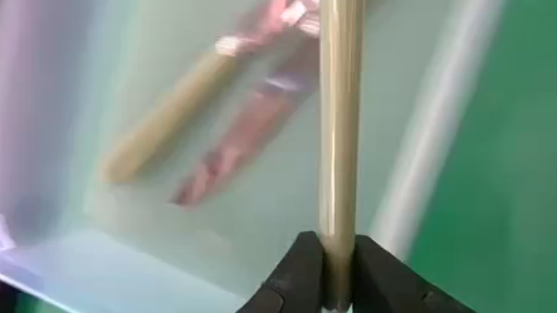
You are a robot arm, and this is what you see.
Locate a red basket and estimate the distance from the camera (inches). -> Not in frame.
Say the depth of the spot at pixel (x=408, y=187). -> About 7.6 inches.
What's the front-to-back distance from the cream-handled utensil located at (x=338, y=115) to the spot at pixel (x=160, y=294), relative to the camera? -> About 4.5 inches.
